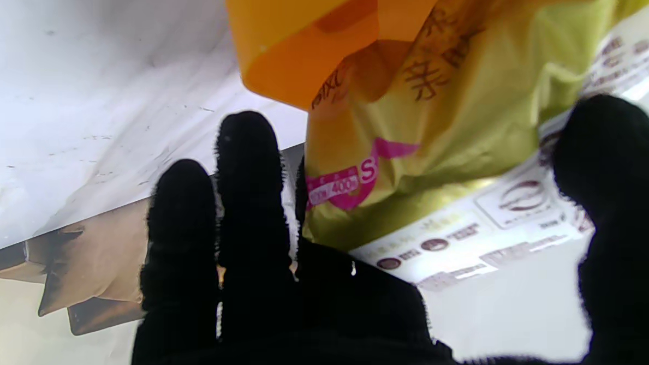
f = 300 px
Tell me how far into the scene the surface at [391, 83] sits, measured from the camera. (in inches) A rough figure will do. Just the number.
3

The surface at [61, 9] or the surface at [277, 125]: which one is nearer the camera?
surface at [61, 9]

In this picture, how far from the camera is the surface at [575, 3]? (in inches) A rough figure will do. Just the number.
2

